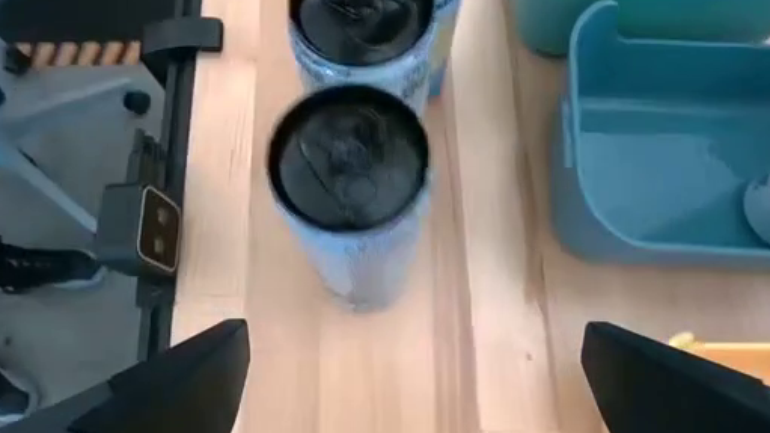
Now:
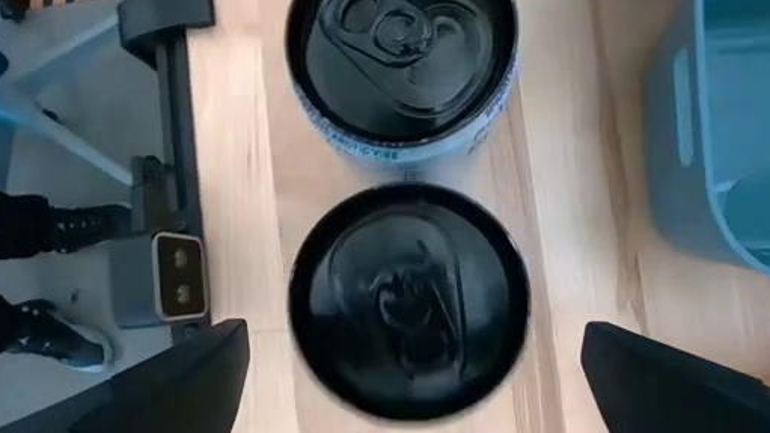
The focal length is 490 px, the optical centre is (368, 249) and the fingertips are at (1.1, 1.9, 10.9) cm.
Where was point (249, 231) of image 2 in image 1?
[222, 216]
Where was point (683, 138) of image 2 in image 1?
[567, 152]
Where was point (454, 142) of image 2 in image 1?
[391, 72]
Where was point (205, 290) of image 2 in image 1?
[177, 253]
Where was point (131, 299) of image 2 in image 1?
[115, 234]
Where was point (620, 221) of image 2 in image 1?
[530, 235]
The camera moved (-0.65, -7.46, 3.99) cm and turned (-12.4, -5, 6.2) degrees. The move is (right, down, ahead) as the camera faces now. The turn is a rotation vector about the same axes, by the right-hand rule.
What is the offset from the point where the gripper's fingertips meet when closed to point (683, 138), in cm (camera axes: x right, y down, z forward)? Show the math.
In image 1: (567, 152)
Lens distortion: small
Corrected for the turn = (567, 152) rotated by (12.4, 5, -6.2) degrees = (617, 1)
Disparity in y = 1 - 138 = -137 px
Pixels from centre = 1 - 249 = -248 px
Depth = (focal length * move down - pixels from centre * move ahead) / disparity = (490 * (-7.46) - (-248) * 3.99) / (-137) = (-3655.4 - (-989.52)) / (-137) = -2665.88 / (-137) = 19.5 cm
Right of the camera ~ 12.7 cm
Down from the camera ~ -4.5 cm
From the fingertips = (right, down, depth) - fingertips = (12.7, -4.5, 19.5) - (1.1, 1.9, 10.9) = (11.6, -6.4, 8.6) cm
If I closed now, would that point be between the fingertips? no
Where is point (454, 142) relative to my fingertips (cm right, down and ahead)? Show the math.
In image 1: (391, 72)
Lens distortion: small
Corrected for the turn = (391, 72) rotated by (12.4, 5, -6.2) degrees = (411, -66)
Disparity in y = -66 - 142 = -208 px
Pixels from centre = -66 - 249 = -315 px
Depth = (focal length * move down - pixels from centre * move ahead) / disparity = (490 * (-7.46) - (-315) * 3.99) / (-208) = (-3655.4 - (-1256.85)) / (-208) = -2398.55 / (-208) = 11.5 cm
Right of the camera = (x - centre x) * depth / focal length = (454 - 368) * 11.5 / 490 = 2.0 cm
Down from the camera = (y - centre y) * depth / focal length = (142 - 249) * 11.5 / 490 = -2.5 cm
From the fingertips = (right, down, depth) - fingertips = (2.0, -2.5, 11.5) - (1.1, 1.9, 10.9) = (0.9, -4.4, 0.6) cm
If I closed now, would that point be between the fingertips? no
